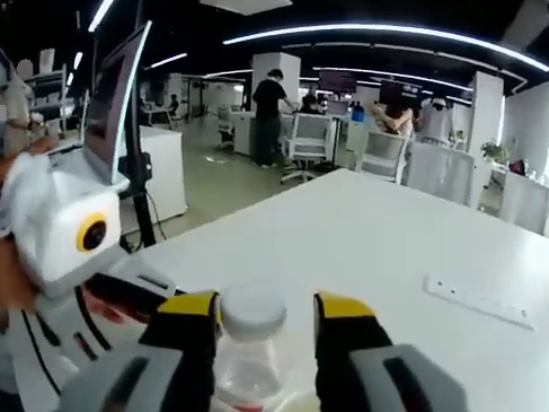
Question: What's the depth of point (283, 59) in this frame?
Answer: It's about 5022 mm away.

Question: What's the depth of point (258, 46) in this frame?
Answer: It's about 4889 mm away.

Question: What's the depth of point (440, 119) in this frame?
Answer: It's about 1925 mm away.

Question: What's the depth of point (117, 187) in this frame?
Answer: It's about 285 mm away.

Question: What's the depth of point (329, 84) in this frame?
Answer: It's about 3268 mm away.

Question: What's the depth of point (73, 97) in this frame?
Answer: It's about 2902 mm away.

